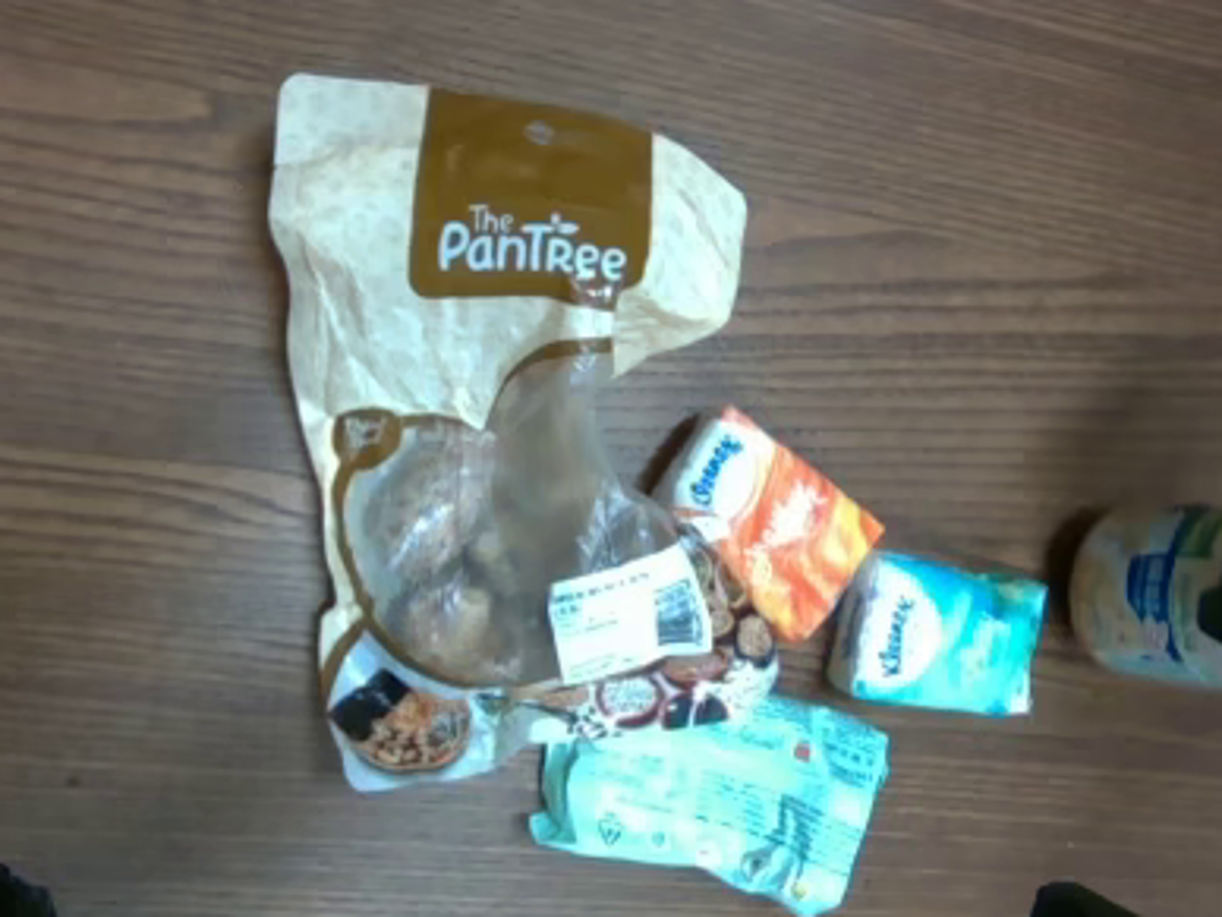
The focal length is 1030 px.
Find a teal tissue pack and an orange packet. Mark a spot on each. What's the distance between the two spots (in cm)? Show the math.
Teal tissue pack: at (936, 634), depth ≈ 36.0 cm
Orange packet: at (770, 527), depth ≈ 34.9 cm
Offset in the image plane ≈ 7.2 cm
Depth offset = 36.0 - 34.9 = 1.1 cm
Total distance = √(offset in the image plane² + depth offset²) = √(7.2² + 1.1²) = 7.3 cm
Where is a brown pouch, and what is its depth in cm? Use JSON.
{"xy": [492, 345], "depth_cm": 30.1}
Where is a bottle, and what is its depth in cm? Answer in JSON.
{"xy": [1147, 587], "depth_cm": 36.7}
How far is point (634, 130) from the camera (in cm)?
30.6
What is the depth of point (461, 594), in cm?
31.8
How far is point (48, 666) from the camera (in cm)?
31.9
